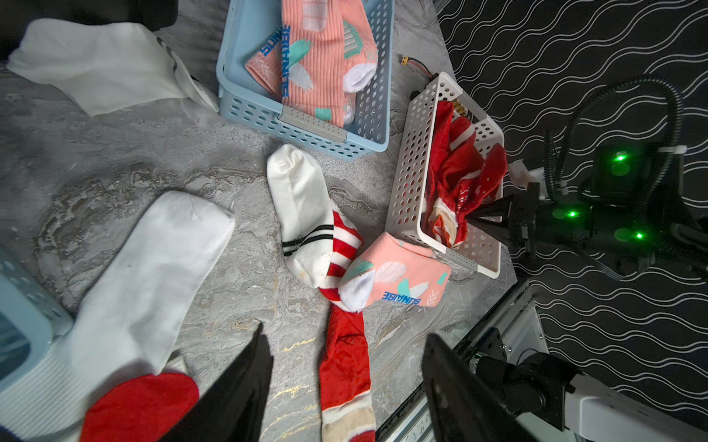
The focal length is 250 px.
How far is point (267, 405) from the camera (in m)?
0.280
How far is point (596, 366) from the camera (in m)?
0.552
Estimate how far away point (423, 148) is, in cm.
39.3
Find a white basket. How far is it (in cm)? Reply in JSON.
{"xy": [404, 229], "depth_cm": 36.3}
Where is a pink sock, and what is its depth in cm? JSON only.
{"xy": [313, 31], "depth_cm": 32.8}
